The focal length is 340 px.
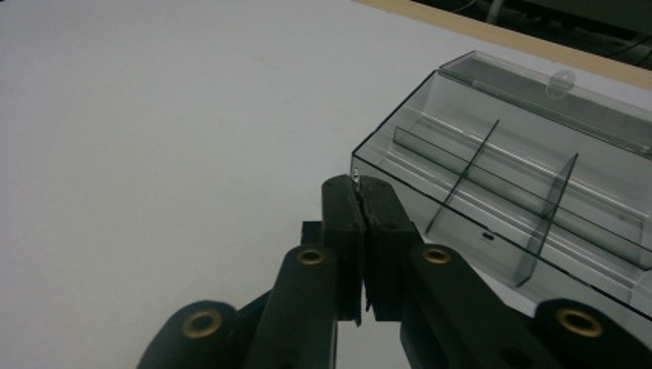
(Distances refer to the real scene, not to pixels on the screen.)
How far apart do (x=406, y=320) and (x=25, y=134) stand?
0.351m

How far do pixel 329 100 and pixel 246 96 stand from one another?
0.262 ft

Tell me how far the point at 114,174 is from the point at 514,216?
0.982 ft

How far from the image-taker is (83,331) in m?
0.183

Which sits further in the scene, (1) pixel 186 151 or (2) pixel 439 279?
(1) pixel 186 151

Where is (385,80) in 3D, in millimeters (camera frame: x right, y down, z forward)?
(61, -106, 341)

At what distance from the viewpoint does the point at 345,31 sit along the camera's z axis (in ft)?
1.331

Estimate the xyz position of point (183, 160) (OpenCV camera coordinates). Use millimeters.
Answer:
(-113, -19, 266)

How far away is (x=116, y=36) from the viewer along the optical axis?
0.391 meters

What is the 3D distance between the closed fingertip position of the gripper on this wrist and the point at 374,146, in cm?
13.1

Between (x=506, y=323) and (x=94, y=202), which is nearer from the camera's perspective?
(x=506, y=323)

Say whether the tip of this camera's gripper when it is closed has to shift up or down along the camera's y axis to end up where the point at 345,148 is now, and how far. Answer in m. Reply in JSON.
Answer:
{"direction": "up", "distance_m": 0.036}

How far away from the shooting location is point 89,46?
1.229 ft

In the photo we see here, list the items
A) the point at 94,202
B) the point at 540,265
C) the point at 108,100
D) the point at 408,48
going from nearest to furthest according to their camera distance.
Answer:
the point at 540,265 → the point at 94,202 → the point at 108,100 → the point at 408,48

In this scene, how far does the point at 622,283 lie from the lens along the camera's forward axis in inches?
8.12

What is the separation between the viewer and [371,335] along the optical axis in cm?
18.6

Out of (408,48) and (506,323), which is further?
(408,48)

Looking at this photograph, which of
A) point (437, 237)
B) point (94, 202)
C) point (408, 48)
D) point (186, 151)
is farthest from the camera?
point (408, 48)

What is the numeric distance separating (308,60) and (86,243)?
0.868ft

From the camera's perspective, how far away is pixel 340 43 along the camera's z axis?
0.387 metres

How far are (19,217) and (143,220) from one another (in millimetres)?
87

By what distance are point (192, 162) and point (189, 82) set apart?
4.49 inches

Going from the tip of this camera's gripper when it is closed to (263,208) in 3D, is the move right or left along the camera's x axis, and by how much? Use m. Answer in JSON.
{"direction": "left", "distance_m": 0.053}

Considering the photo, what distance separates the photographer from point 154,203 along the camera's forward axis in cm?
23.9

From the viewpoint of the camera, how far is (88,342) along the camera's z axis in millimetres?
180

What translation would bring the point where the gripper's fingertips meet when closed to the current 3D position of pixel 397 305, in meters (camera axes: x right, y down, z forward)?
(0.008, 0.022, -0.034)

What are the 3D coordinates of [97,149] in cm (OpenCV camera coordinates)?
(-18.7, -2.8, 27.3)
